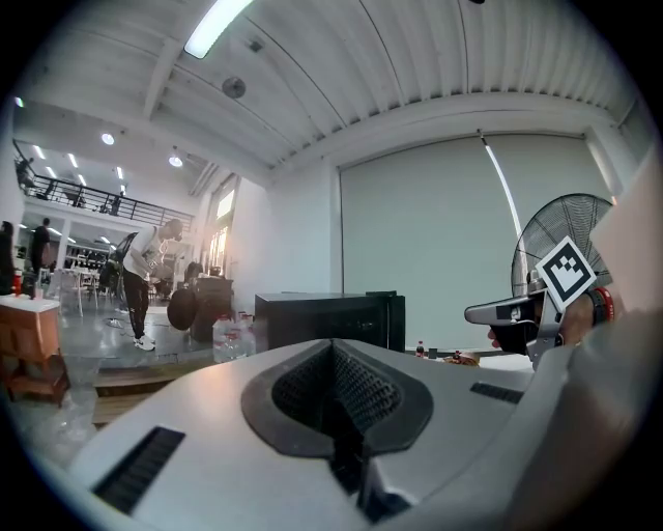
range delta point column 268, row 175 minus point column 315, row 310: 2.07m.
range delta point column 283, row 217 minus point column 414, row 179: 0.66m.
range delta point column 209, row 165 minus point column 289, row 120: 2.75m.
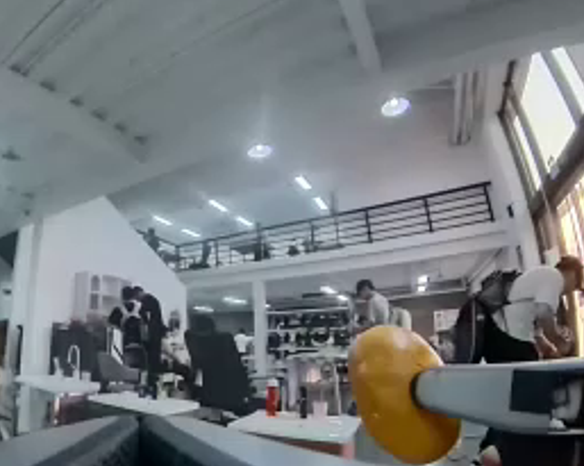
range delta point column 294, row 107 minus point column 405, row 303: -4.54m.
